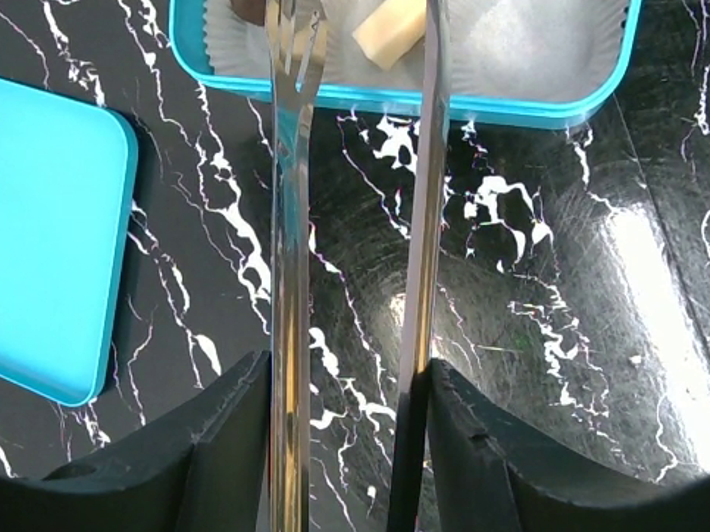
(1) Tell me: the teal box at (400, 97) or pixel (391, 259), which is nearer the camera?
Solution: teal box at (400, 97)
(2) Using depth, how far is the pale cream chocolate at (388, 24) from the teal box at (400, 97) (cm)?
Solution: 4.7
(3) Is the pale cream chocolate at (388, 24) nearer to the camera than pixel (87, 229), or the other way round?
Solution: pale cream chocolate at (388, 24)
(4) Which one is deeper in the image, pixel (113, 397) or pixel (697, 400)?
Solution: pixel (113, 397)
(5) Give the depth of pixel (697, 366) relative to the camera. (Unit: cm)
Solution: 25.4
(6) how about pixel (100, 338), is it farther than 15 cm from the camera
Write 1 for yes and 0 for no.
Solution: 1
